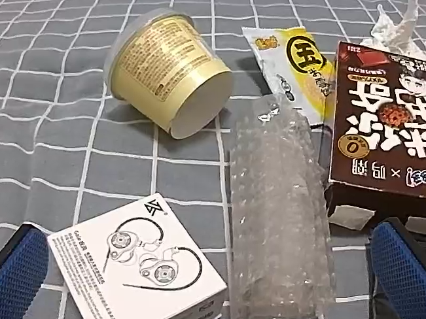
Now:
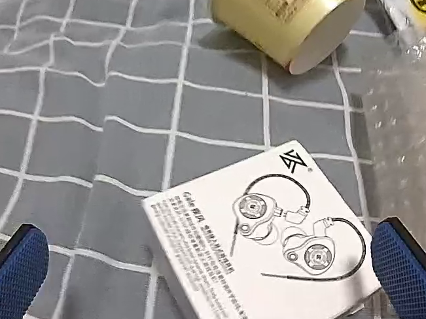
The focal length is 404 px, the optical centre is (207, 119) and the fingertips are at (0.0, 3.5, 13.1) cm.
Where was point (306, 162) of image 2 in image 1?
[163, 208]
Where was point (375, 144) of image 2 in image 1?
[232, 192]
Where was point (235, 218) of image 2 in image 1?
[108, 247]
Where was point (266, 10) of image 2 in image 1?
[148, 91]
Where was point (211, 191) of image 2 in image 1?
[93, 230]
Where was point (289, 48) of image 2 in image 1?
[168, 119]
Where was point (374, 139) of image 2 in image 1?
[232, 188]
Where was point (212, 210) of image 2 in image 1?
[92, 242]
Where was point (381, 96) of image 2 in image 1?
[238, 153]
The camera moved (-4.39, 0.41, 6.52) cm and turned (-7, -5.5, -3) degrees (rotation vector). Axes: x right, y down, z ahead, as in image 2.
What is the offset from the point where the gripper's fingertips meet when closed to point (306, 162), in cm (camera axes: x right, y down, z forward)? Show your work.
In image 1: (163, 208)
Lens distortion: small
With the camera's turn undone = (163, 208) rotated by (7, 5.5, 3) degrees = (199, 156)
Parallax in x = 199 - 306 = -107 px
Pixels from centre = 199 - 207 = -8 px
Depth = (focal length × move right - pixels from centre × move ahead) / parallax = (404 × (-4.39) - (-8) × 6.52) / (-107) = (-1773.56 - (-52.16)) / (-107) = -1721.4 / (-107) = 16.1 cm
Right of the camera ≈ 4.1 cm
Down from the camera ≈ 1.8 cm
Offset = (right, down, depth) - fingertips = (4.1, 1.8, 16.1) - (0.0, 3.5, 13.1) = (4.1, -1.7, 3.0) cm
Is that point where the fingertips would close? no
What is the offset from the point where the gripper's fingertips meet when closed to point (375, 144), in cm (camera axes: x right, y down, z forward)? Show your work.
In image 1: (232, 192)
Lens distortion: too large to triangulate
Depth by eye ≈ 18.5 cm
Right of the camera ≈ 8.2 cm
Down from the camera ≈ 1.3 cm
Offset = (right, down, depth) - fingertips = (8.2, 1.3, 18.5) - (0.0, 3.5, 13.1) = (8.2, -2.2, 5.4) cm
Is that point where the fingertips would close? no
